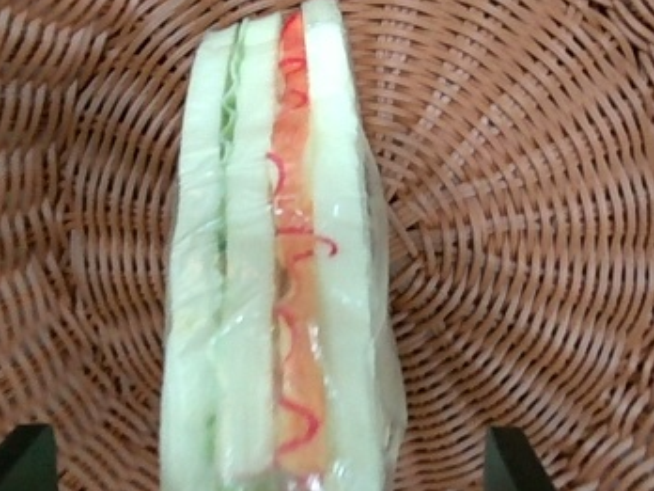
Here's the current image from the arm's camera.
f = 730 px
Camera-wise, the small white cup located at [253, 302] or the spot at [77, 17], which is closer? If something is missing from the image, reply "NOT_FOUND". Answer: NOT_FOUND
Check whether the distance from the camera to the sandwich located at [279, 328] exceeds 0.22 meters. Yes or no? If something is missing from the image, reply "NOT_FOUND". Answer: No
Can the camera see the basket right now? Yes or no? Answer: Yes
